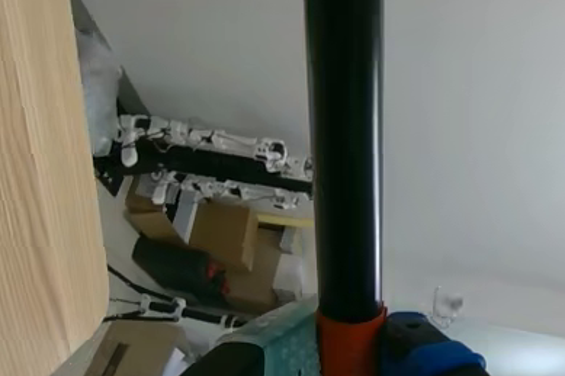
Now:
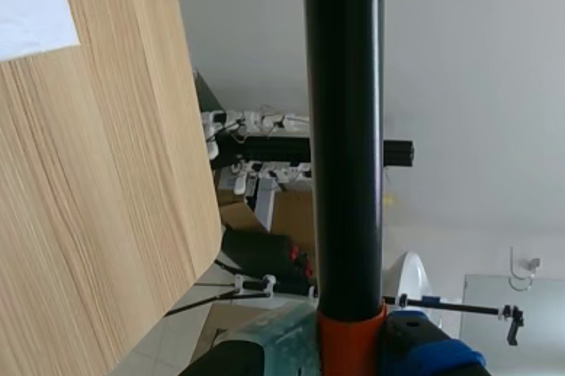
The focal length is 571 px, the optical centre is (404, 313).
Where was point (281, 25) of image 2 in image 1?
[218, 38]
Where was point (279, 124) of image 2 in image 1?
[207, 139]
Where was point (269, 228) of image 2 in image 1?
[187, 242]
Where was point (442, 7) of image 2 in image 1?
[388, 48]
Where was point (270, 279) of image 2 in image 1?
[180, 303]
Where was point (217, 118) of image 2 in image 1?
[139, 123]
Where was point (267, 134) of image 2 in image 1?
[194, 146]
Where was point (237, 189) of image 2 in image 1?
[156, 198]
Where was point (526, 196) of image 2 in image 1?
[455, 237]
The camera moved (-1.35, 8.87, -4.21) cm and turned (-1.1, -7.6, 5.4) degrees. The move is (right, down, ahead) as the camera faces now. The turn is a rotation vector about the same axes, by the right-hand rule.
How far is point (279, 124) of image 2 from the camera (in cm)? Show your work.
In image 1: (207, 139)
Lens distortion: small
Corrected for the turn = (207, 139) rotated by (1.1, 7.6, -5.4) degrees = (272, 149)
Parallax in y = 149 - 124 = 25 px
Pixels from centre = 149 - 313 = -164 px
Depth = (focal length * move down - pixels from centre * move ahead) / parallax = (571 * 8.87 - (-164) * (-4.21)) / 25 = (5064.77 - 690.44) / 25 = 4374.33 / 25 = 175.0 cm
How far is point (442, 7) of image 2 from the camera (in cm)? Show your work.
In image 1: (388, 48)
Lens distortion: small
Corrected for the turn = (388, 48) rotated by (1.1, 7.6, -5.4) degrees = (438, 33)
Parallax in y = 33 - 7 = 26 px
Pixels from centre = 33 - 313 = -280 px
Depth = (focal length * move down - pixels from centre * move ahead) / parallax = (571 * 8.87 - (-280) * (-4.21)) / 26 = (5064.77 - 1178.8) / 26 = 3885.97 / 26 = 149.5 cm
